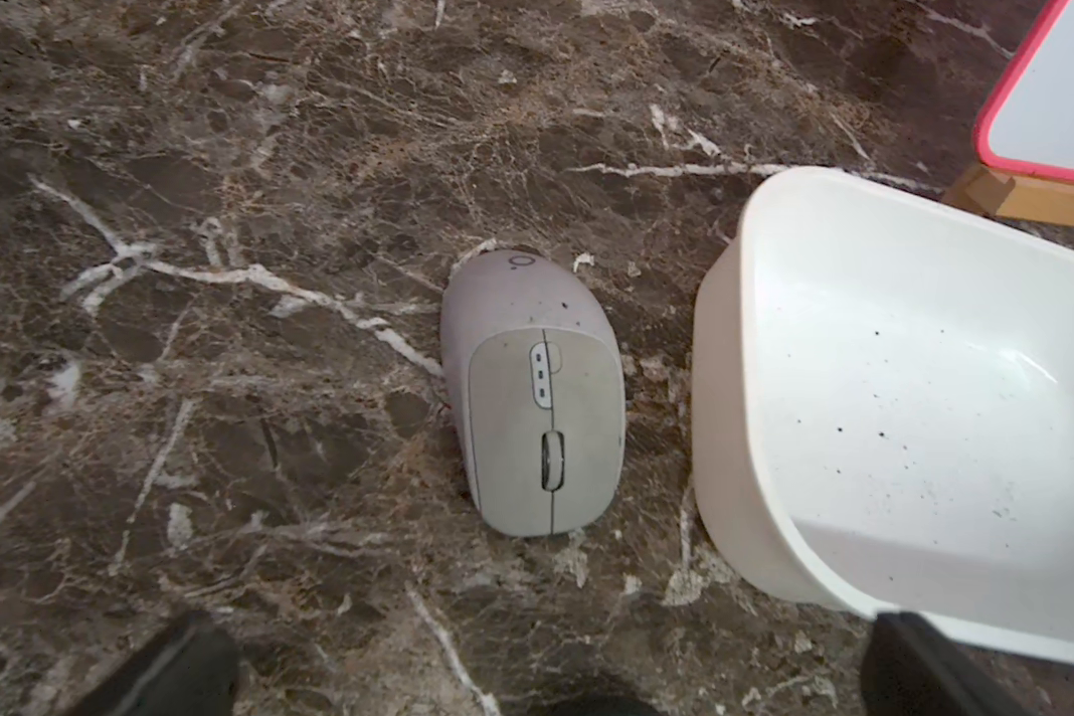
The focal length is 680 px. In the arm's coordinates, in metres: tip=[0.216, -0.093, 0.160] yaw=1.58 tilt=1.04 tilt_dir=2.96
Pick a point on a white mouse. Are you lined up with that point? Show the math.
White mouse: pixel (534, 375)
Where the gripper would land if lowered straight down: (408, 671)
Offset right in the picture ≈ 0.030 m
Offset up in the picture ≈ 0.084 m
Picture right, in the arm's axes = (cos(yaw), sin(yaw)) = (cos(1.58), sin(1.58)) = (-0.009, 1.000)
Picture up, in the arm's axes = (-sin(yaw), cos(yaw)) = (-1.000, -0.009)
Move = offset right · picture right + offset up · picture up = 0.030 · (-0.009, 1.000) + 0.084 · (-1.000, -0.009) = (-0.084, 0.029) m
Target = tip + move = (0.216, -0.093) + (-0.084, 0.029) = (0.132, -0.064) m
Length of the move = √((-0.084)² + 0.029²) = 0.089 m
Lined up (within 0.02 m)? 0.089 ≥ 0.02, so no
